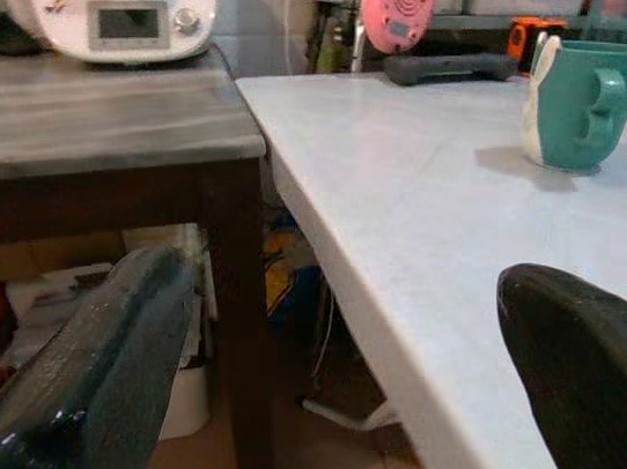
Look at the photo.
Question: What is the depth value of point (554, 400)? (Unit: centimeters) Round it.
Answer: 8 centimeters.

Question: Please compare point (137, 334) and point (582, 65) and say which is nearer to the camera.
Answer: Point (137, 334).

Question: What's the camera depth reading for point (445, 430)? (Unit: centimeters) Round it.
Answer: 17 centimeters.

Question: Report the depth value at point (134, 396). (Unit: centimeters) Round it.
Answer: 7 centimeters.

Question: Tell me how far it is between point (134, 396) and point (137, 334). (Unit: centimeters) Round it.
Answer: 1 centimeter.

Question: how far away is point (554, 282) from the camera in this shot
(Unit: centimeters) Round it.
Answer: 9 centimeters.

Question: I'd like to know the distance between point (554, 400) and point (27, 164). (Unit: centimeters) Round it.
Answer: 42 centimeters.

